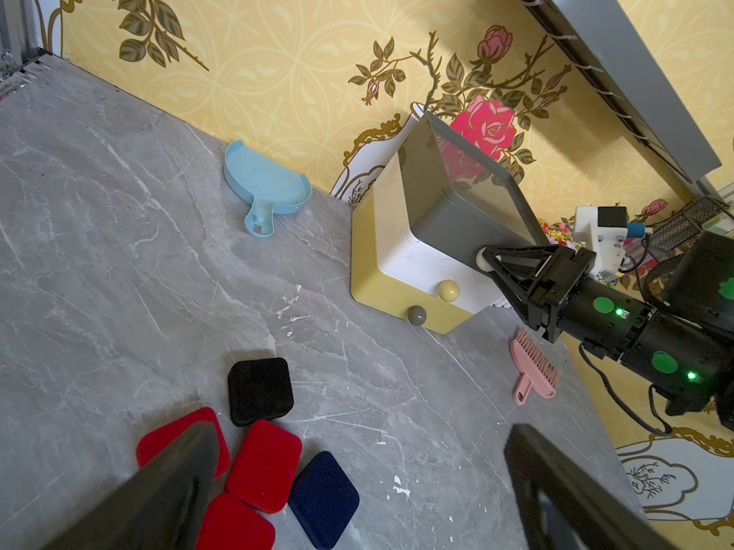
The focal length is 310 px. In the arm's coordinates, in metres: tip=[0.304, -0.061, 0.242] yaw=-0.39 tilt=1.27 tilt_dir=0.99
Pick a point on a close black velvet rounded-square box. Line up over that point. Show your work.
Close black velvet rounded-square box: pixel (260, 386)
Going straight down, the gripper lands at: (202, 516)
Gap right in the image ≈ 0.023 m
Gap up in the image ≈ 0.098 m
Image right, in the arm's axes = (cos(yaw), sin(yaw)) = (cos(-0.39), sin(-0.39)) = (0.925, -0.380)
Image up, in the arm's axes = (-sin(yaw), cos(yaw)) = (0.380, 0.925)
Move = gap right × image right + gap up × image up = 0.023 × (0.925, -0.380) + 0.098 × (0.380, 0.925) = (0.059, 0.082) m
Target = tip + move = (0.304, -0.061) + (0.059, 0.082) = (0.363, 0.021) m
Length of the move = √(0.059² + 0.082²) = 0.101 m
Lined up to begin with (within 0.02 m)? 0.101 ≥ 0.02, so no
